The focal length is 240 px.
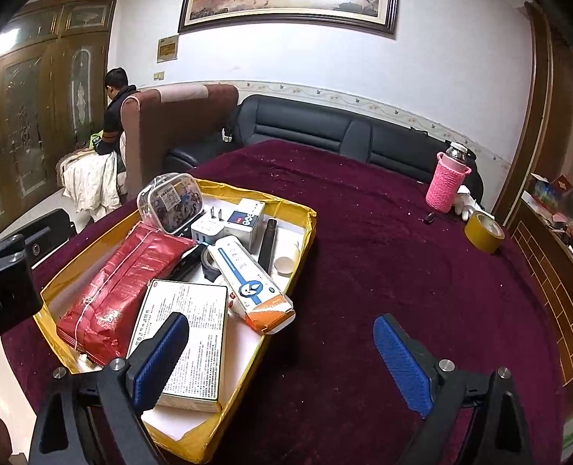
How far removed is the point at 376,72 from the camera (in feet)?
4.324

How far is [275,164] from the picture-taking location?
57.3 cm

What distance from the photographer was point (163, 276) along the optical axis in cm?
20.6

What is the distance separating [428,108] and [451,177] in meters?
1.302

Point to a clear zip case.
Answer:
(171, 203)

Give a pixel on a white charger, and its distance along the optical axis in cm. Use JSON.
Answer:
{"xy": [207, 228], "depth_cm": 28.3}

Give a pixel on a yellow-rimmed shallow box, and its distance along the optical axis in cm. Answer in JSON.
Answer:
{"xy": [307, 216], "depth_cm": 31.6}

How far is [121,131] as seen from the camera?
1133 millimetres

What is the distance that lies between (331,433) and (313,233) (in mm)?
236

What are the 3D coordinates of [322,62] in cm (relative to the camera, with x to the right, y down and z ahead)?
(27.2, -126.9, 140.9)

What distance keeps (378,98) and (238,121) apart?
1035mm

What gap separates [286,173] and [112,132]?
135.3cm

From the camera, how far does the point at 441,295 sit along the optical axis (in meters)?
0.282

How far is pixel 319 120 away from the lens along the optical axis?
143.4 centimetres

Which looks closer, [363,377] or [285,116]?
[363,377]

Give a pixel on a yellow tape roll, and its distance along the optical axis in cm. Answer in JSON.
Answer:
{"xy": [484, 232], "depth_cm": 39.9}

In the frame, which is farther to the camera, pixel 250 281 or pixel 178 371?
pixel 250 281

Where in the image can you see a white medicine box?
[192,339]

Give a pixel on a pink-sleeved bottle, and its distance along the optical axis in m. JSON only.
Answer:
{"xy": [447, 182], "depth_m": 0.479}

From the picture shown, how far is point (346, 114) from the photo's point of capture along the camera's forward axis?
4.652 ft

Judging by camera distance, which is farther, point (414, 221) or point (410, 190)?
point (410, 190)

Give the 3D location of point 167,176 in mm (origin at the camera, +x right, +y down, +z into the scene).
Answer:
(-162, -79, 289)

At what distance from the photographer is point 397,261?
0.330 metres
